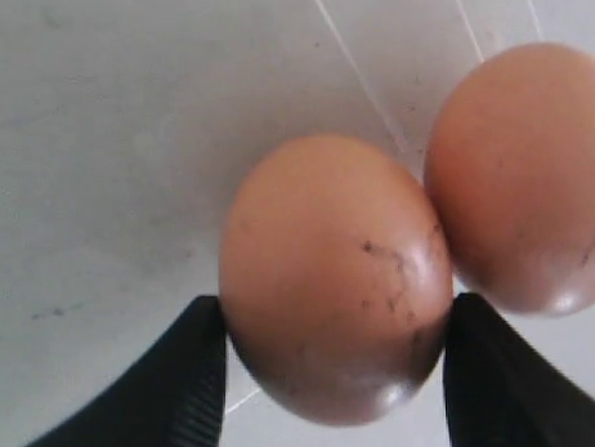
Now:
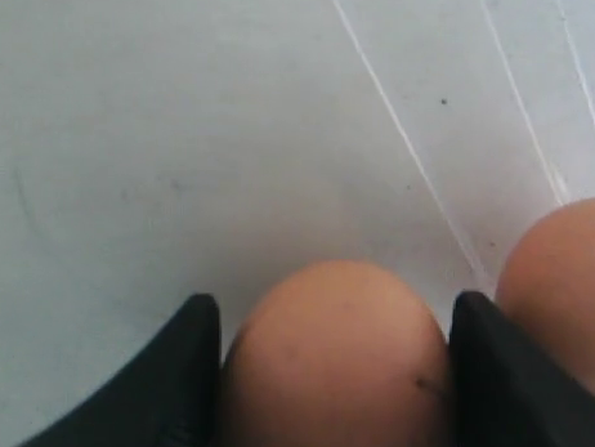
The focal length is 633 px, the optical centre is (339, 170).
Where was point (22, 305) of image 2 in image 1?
out of view
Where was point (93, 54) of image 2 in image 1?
out of view
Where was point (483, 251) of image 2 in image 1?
[405, 116]
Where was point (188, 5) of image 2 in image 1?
out of view
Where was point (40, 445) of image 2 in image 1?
on the gripper
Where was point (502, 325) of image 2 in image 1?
on the gripper
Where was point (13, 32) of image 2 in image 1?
out of view
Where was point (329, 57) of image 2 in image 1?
out of view
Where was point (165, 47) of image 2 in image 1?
out of view
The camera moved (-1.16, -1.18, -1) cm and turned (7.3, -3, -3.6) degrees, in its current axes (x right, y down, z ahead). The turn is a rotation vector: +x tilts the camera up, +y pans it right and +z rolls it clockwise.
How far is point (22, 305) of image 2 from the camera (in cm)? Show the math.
In image 1: out of view, so can't triangulate
Depth ≈ 11.8 cm
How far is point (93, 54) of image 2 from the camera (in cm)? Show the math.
In image 1: out of view, so can't triangulate
Depth ≈ 10.6 cm
